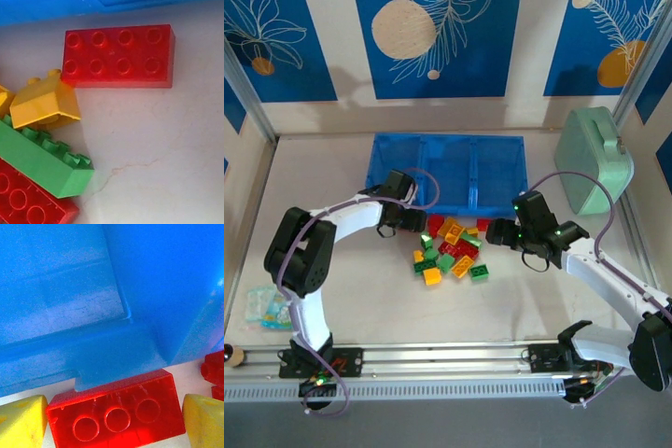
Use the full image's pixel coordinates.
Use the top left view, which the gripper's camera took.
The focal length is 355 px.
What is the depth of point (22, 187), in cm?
21.7
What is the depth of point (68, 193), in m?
0.20
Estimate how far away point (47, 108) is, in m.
0.20
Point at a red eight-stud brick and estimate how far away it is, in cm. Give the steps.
Position in the image: (119, 56)
Endpoints: (63, 56), (173, 56)
Size in pixels = 173 - 63 = 110 px
Actual size: about 6.4 cm
Depth = focal length * actual size / size in pixels = 355 * 6.4 / 110 = 20.7 cm
